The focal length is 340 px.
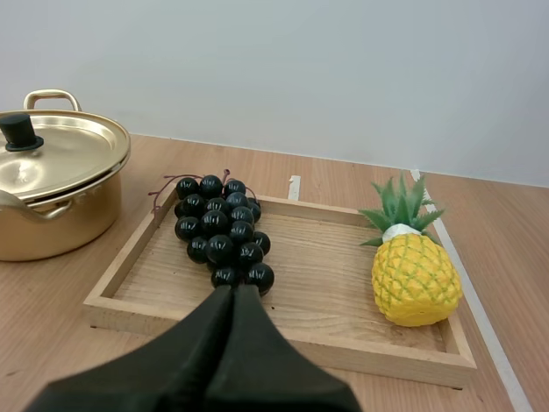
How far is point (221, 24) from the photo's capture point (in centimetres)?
39.6

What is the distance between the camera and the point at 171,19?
399 millimetres

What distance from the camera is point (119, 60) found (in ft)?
1.426

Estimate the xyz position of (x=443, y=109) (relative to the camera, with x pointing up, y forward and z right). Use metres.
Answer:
(0.121, 0.422, 0.211)

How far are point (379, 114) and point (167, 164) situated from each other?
0.911 ft

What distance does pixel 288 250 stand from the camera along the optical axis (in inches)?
12.11

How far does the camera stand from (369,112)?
43.6 cm

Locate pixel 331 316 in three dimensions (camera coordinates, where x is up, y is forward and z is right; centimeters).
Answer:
(-8.3, 25.4, 4.2)

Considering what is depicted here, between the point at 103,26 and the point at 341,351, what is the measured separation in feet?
1.466

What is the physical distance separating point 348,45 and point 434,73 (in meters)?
0.108

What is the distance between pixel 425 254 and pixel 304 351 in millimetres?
105

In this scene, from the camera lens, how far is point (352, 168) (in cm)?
46.2

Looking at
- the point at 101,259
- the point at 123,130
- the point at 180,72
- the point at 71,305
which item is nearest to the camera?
the point at 71,305

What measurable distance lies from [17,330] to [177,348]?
0.234 m

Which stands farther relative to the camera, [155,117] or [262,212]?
[155,117]

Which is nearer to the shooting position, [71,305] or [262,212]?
[71,305]

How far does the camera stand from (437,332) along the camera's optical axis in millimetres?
247

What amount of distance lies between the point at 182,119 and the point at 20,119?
0.221m

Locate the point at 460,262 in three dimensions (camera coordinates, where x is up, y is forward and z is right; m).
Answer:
(-0.055, 0.326, 0.181)

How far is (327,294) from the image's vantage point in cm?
27.0

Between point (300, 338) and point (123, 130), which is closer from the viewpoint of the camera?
point (300, 338)

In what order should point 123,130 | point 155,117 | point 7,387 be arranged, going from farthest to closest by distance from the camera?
1. point 155,117
2. point 123,130
3. point 7,387

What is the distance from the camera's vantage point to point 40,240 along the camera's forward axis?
26.6 centimetres
